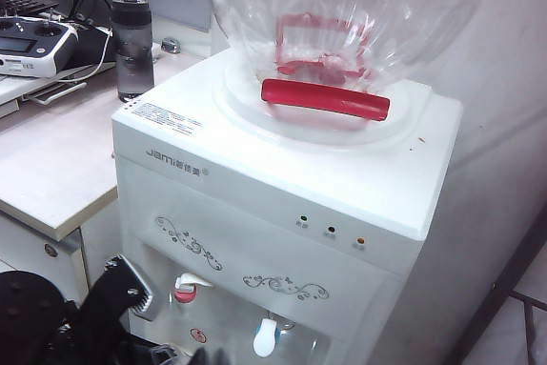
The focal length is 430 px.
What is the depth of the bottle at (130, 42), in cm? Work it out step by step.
True size ~ 6.5 cm
Edge pixels: (116, 43), (152, 41)
Apparent size = sqrt((152 - 116)**2 + (43 - 41)**2) = 36 px
Distance = focal length * true size / apparent size = 430 * 6.5 / 36 = 77.6 cm
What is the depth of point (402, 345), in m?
0.80
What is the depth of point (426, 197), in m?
0.35
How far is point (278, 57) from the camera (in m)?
0.36
